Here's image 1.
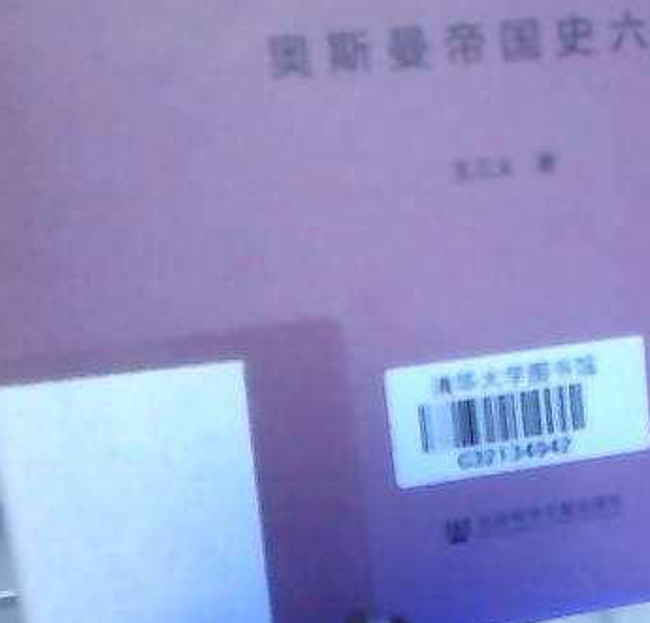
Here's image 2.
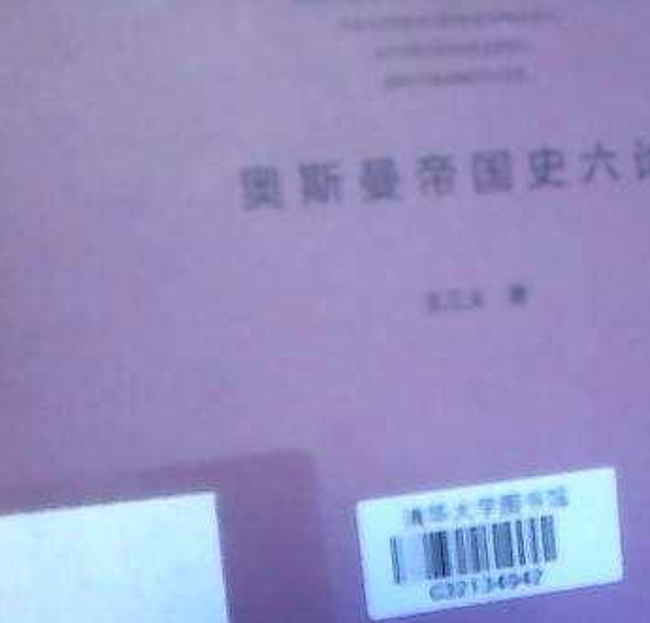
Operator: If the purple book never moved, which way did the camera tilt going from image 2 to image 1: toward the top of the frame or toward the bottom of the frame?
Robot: toward the bottom of the frame
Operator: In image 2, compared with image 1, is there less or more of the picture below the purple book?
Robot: less
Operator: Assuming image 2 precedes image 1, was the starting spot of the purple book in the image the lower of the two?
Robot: yes
